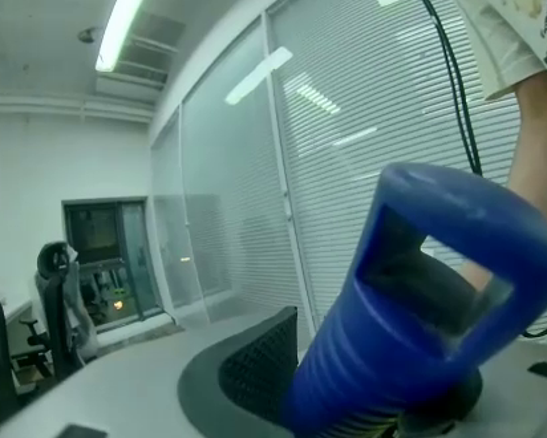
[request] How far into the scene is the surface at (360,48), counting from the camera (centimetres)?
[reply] 67.0 centimetres
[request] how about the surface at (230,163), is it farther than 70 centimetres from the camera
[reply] yes
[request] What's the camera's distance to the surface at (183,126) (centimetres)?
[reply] 199.7 centimetres
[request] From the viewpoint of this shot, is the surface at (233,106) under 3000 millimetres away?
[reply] yes
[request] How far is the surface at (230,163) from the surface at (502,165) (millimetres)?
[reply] 1463 millimetres
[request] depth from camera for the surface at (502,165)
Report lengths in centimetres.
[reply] 36.6 centimetres
